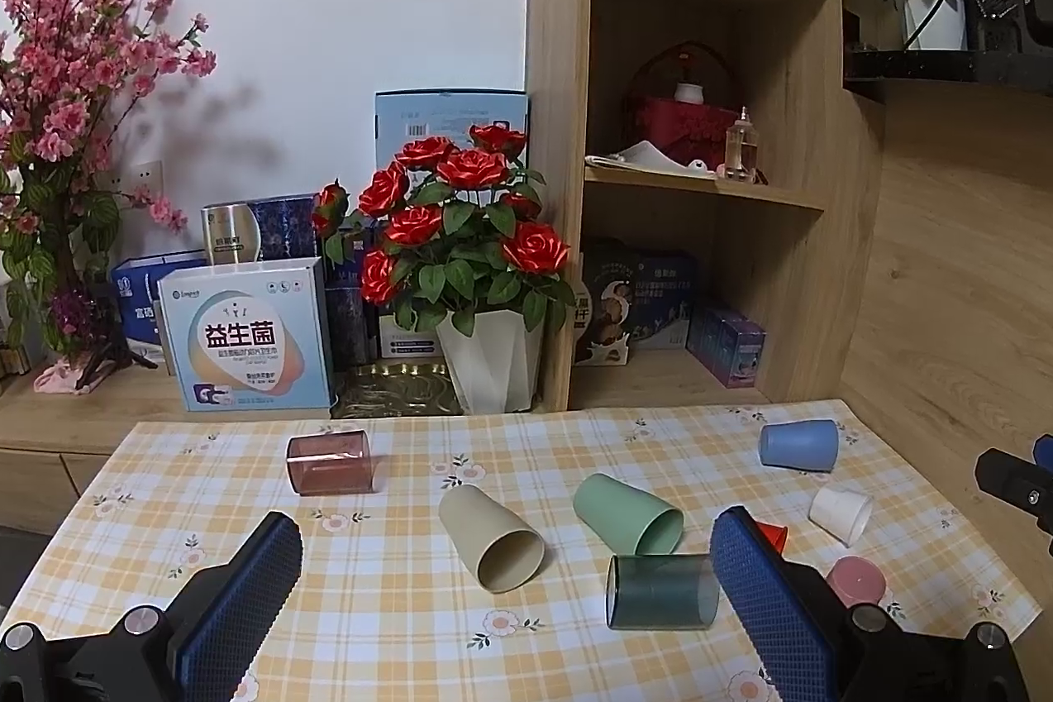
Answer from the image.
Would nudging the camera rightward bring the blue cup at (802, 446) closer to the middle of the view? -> yes
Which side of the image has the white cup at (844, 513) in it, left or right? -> right
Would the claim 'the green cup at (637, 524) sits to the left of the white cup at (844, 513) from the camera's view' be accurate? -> yes
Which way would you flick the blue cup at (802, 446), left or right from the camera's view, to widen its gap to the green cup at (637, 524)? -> right
